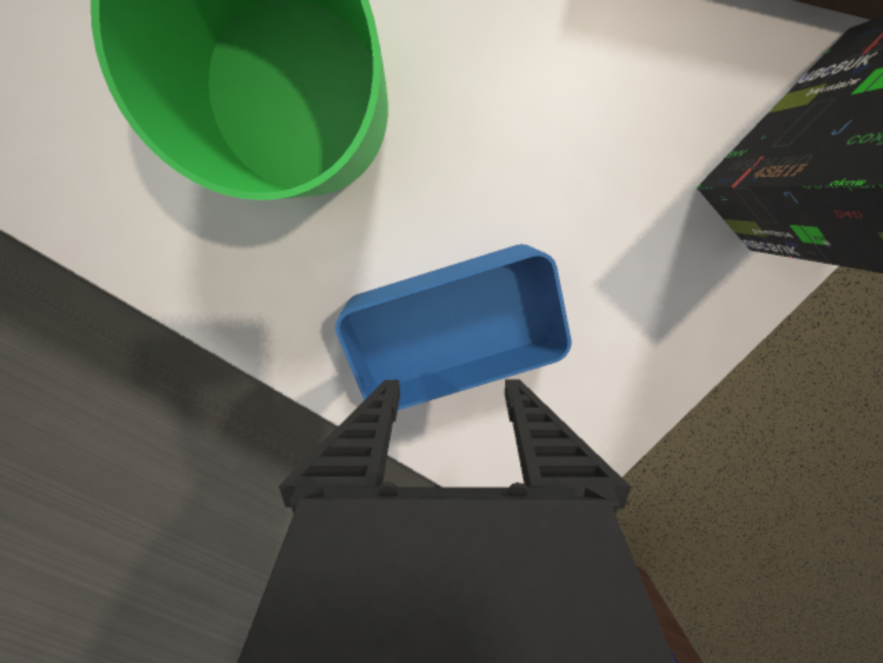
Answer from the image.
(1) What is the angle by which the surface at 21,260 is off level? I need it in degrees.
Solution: 90
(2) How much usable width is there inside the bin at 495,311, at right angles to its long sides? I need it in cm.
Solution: 5.4
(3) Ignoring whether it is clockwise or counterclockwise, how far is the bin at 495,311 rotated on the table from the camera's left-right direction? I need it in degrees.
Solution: 17
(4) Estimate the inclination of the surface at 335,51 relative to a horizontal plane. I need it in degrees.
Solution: 0
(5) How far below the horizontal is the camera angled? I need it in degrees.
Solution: 70
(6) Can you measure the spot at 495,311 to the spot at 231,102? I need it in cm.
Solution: 15.9
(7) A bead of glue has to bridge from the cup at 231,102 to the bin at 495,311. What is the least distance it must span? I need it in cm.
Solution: 5.1
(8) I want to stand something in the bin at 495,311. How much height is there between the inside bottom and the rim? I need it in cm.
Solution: 2.7
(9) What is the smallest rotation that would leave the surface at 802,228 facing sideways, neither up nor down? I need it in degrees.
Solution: 0
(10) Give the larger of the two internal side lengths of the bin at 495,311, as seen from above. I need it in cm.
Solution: 10.5
